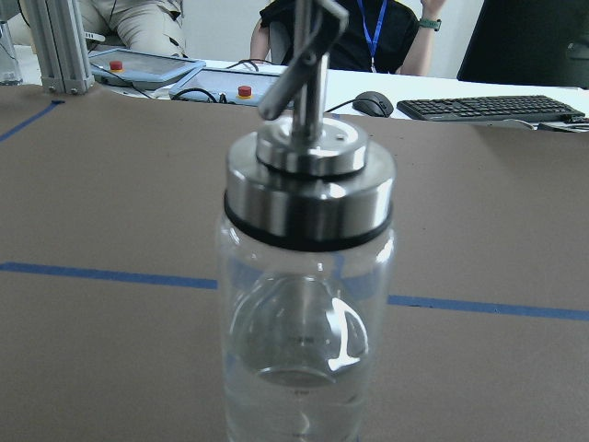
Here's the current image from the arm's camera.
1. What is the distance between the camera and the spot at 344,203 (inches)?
roughly 4.3 inches
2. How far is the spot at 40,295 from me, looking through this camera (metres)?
roughly 0.299 metres
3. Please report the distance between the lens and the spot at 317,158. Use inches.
roughly 4.4 inches
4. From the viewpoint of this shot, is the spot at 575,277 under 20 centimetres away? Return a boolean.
false
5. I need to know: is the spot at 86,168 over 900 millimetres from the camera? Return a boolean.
false
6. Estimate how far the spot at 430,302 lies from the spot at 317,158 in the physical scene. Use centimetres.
roughly 24.3 centimetres
